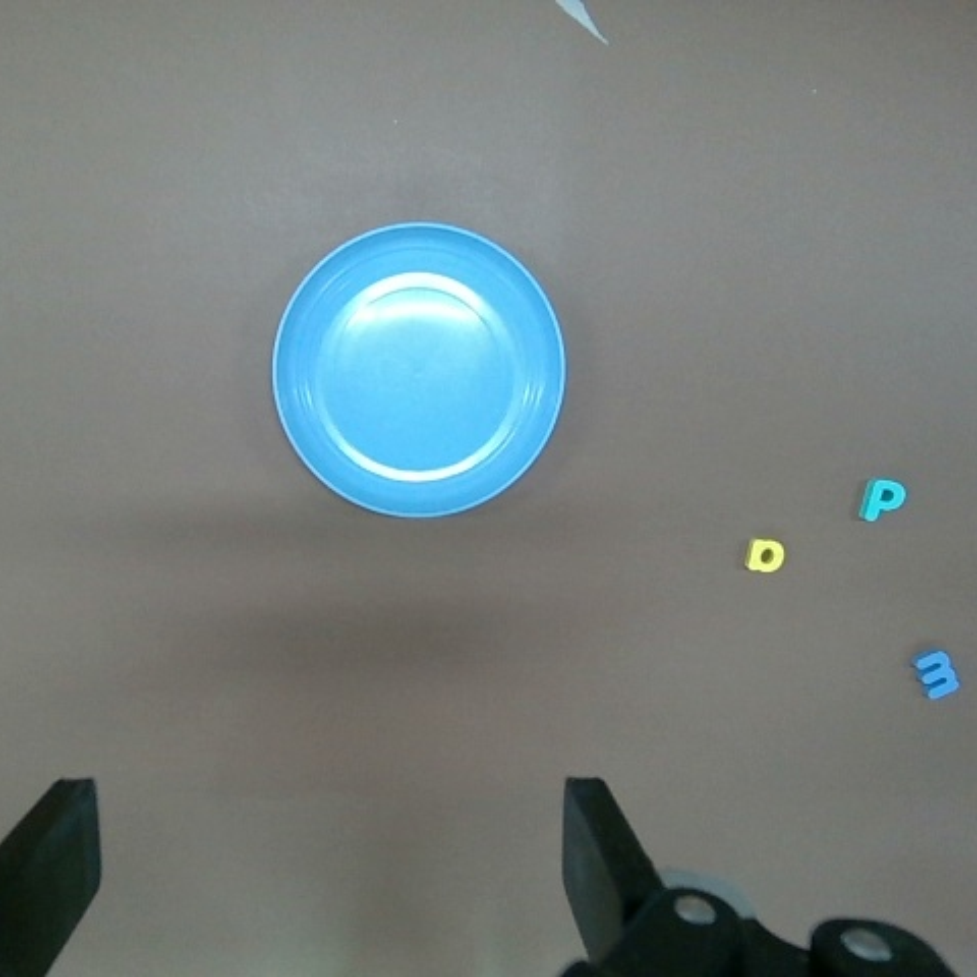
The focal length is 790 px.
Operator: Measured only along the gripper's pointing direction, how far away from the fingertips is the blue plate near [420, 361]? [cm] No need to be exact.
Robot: 40
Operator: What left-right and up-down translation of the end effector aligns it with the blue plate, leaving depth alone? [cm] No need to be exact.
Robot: right 4, up 12
